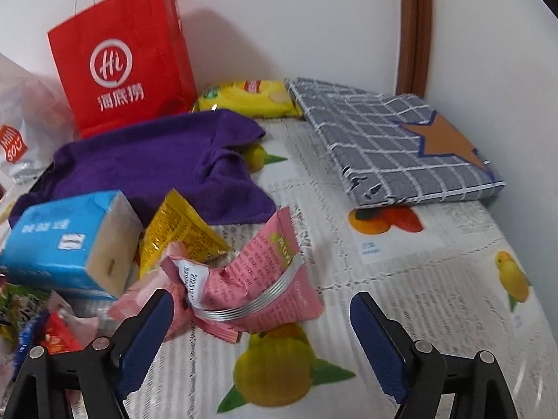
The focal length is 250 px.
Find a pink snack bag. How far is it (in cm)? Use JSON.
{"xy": [264, 291], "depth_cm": 13.2}
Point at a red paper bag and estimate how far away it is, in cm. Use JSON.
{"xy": [120, 55], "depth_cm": 27.1}
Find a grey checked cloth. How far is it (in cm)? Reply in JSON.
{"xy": [379, 161], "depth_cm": 24.3}
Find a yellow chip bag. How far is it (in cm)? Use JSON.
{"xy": [266, 99], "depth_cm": 37.6}
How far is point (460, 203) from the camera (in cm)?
23.0
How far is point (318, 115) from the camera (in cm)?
29.1
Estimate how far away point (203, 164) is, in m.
0.260
